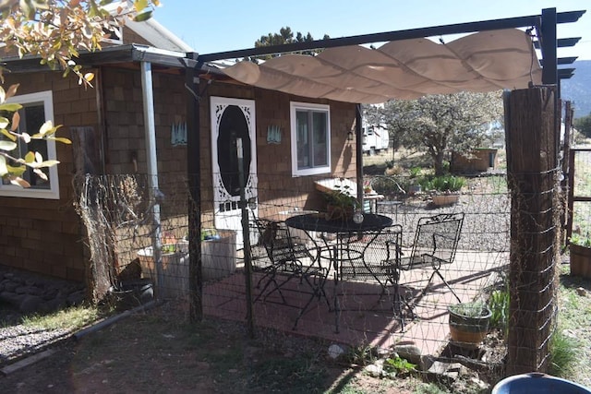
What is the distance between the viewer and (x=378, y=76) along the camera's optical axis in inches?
205

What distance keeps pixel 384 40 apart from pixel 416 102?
41.3 feet

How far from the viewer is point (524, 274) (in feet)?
8.86

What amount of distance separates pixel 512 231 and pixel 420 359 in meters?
1.23

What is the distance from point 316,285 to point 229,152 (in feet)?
9.98

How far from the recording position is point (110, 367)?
3625 mm

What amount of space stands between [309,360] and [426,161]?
57.1 feet

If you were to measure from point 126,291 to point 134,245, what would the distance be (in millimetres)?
703

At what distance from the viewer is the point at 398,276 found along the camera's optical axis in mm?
4105

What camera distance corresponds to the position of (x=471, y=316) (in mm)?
3611

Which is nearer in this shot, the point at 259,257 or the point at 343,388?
the point at 343,388

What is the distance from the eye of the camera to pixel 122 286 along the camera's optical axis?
16.1 feet

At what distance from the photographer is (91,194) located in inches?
184

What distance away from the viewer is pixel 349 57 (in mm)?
4469

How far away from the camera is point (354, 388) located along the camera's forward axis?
3.19 metres

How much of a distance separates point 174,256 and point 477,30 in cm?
358

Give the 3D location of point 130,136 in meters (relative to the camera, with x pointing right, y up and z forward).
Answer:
(-1.89, 0.70, 5.48)

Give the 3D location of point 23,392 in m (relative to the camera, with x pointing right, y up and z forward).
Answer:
(-1.89, -1.36, 3.32)

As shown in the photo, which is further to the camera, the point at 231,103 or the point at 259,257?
the point at 231,103

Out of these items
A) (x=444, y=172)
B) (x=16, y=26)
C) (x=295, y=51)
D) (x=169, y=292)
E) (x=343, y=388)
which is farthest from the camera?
(x=444, y=172)

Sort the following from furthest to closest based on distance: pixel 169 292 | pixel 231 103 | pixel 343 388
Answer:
pixel 231 103 → pixel 169 292 → pixel 343 388

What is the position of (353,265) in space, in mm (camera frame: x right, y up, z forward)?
(518, -613, 4289)

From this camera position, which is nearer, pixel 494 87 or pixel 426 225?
pixel 426 225
